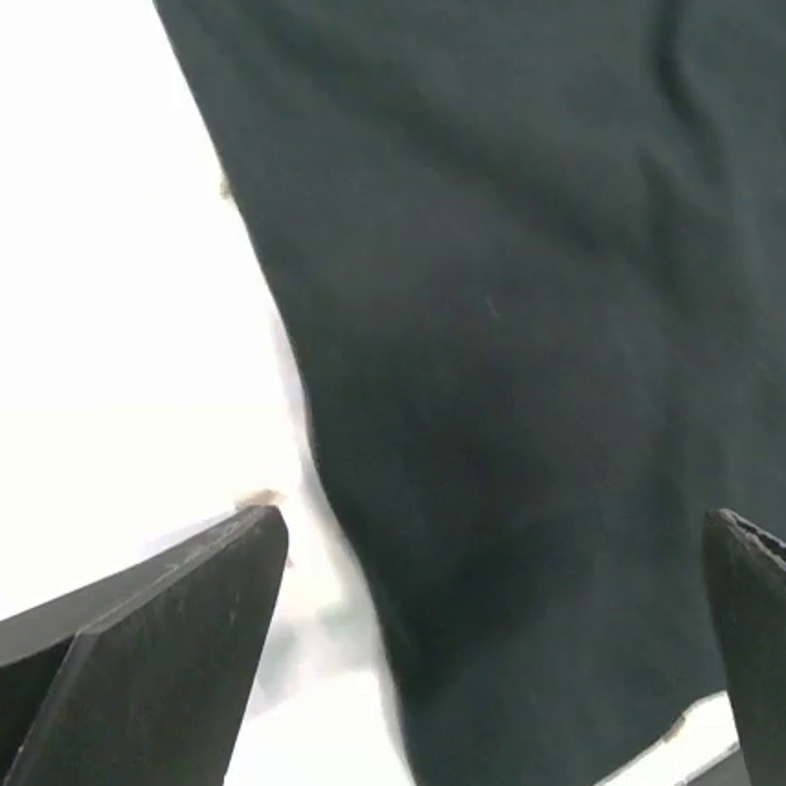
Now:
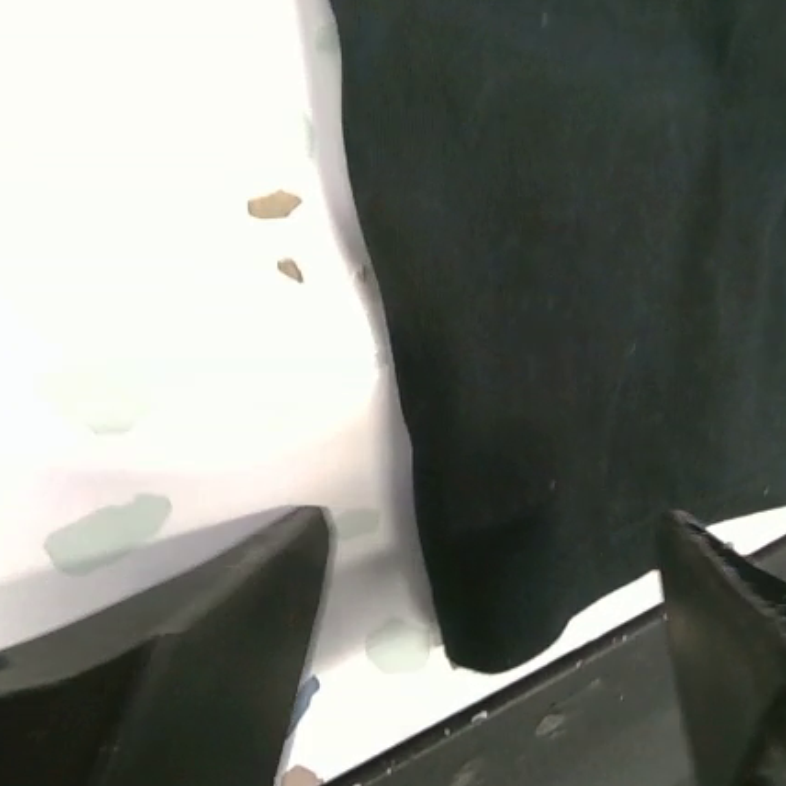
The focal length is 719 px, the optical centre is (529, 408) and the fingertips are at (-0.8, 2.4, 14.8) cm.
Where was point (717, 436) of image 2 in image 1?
[694, 630]
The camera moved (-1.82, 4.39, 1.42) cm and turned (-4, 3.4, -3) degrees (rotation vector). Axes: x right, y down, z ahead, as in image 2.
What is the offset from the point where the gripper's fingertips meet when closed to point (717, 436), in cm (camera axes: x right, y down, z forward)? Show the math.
Same point in image 1: (694, 630)
Lens distortion: small
With the camera's turn undone = (694, 630) rotated by (4, -3.4, 3) degrees = (637, 581)
Parallax in y = 581 - 436 = 145 px
Pixels from centre = 581 - 408 = 173 px
Depth = (focal length * move down - pixels from centre * move ahead) / parallax = (719 * 4.39 - 173 * 1.42) / 145 = (3156.41 - 245.66) / 145 = 2910.75 / 145 = 20.1 cm
Right of the camera = (x - centre x) * depth / focal length = (717 - 529) * 20.1 / 719 = 5.3 cm
Down from the camera = (y - centre y) * depth / focal length = (436 - 408) * 20.1 / 719 = 0.8 cm
From the fingertips = (right, down, depth) - fingertips = (5.3, 0.8, 20.1) - (-0.8, 2.4, 14.8) = (6.1, -1.6, 5.3) cm
Between the fingers? no
